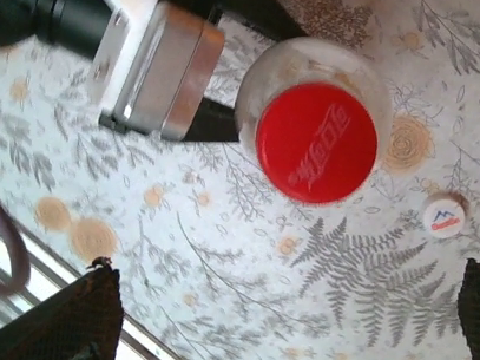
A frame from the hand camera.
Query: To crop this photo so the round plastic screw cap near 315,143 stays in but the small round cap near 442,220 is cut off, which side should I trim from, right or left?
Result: Right.
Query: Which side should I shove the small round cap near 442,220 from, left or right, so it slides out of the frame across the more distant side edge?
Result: Right.
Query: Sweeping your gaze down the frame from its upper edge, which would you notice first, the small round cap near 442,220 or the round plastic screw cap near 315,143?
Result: The round plastic screw cap.
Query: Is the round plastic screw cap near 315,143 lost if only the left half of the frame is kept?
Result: Yes.
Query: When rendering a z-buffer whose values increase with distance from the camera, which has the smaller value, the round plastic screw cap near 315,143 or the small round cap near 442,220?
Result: The round plastic screw cap.
